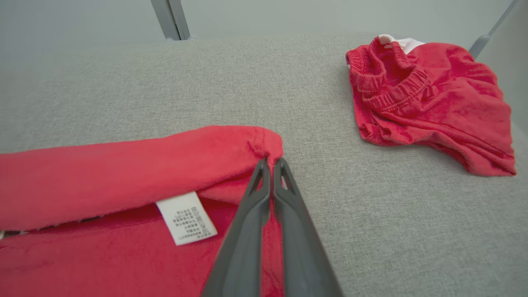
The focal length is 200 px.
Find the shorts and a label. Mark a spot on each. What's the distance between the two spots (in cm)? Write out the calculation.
Shorts: at (433, 102), depth ≈ 17.5 cm
Label: at (185, 218), depth ≈ 11.4 cm
Difference across the image ≈ 20.8 cm
Depth difference = 17.5 - 11.4 = 6.1 cm
Distance = sqrt(difference across the image^2 + depth difference^2) = sqrt(20.8^2 + 6.1^2) = 21.7 cm
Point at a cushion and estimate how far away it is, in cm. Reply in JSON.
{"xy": [165, 82], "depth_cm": 24.6}
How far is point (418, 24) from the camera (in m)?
0.594
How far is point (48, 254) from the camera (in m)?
0.129
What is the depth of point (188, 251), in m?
0.128
